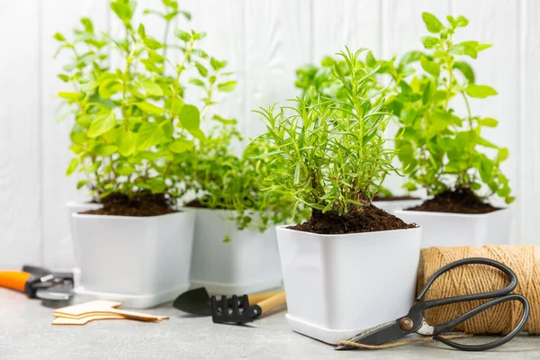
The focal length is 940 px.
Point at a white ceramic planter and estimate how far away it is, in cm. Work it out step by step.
Pixel: (347, 280)
Endpoints: (286, 291), (416, 267)
Size in pixels = √((416 − 286)² + (291 − 267)²) = 132 px
True size ≈ 11.9 cm
Distance from the camera = focal length × true size ÷ size in pixels = 940 × 11.9 ÷ 132 = 84.7 cm
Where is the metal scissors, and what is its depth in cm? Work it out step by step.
Pixel: (438, 329)
Endpoints: (336, 347), (521, 295)
Size in pixels = √((521 − 336)² + (347 − 295)²) = 192 px
True size ≈ 17.0 cm
Distance from the camera = focal length × true size ÷ size in pixels = 940 × 17.0 ÷ 192 = 83.2 cm
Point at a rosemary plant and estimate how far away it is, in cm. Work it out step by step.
Pixel: (330, 144)
Endpoints: (309, 207), (363, 50)
Size in pixels = √((363 − 309)² + (207 − 50)²) = 166 px
True size ≈ 15.0 cm
Distance from the camera = focal length × true size ÷ size in pixels = 940 × 15.0 ÷ 166 = 84.9 cm
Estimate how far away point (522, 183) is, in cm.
117.9
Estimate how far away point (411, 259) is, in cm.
86.5
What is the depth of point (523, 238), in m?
1.18
